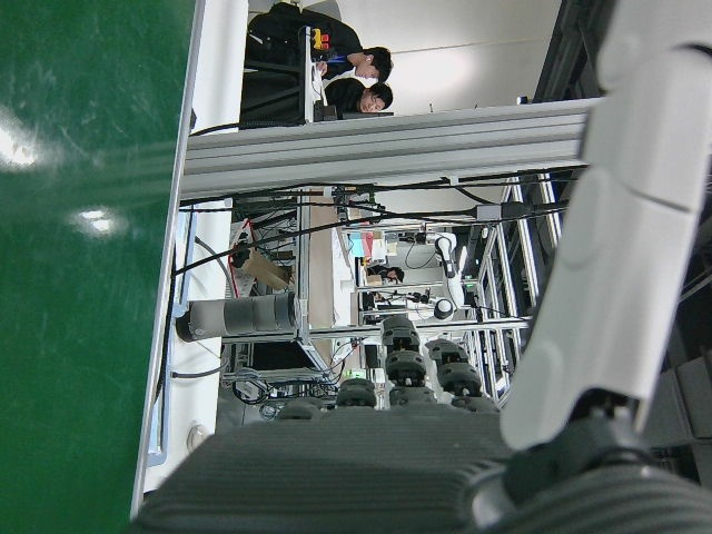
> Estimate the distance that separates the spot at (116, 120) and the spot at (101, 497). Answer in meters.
~0.193 meters
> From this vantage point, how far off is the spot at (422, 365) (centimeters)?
~20.9 centimeters
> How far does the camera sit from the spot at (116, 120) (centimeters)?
~27.9 centimeters
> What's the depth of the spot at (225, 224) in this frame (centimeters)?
~117.6 centimeters
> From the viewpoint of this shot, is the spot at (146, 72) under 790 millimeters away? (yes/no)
Yes
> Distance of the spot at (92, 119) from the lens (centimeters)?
~25.4 centimeters
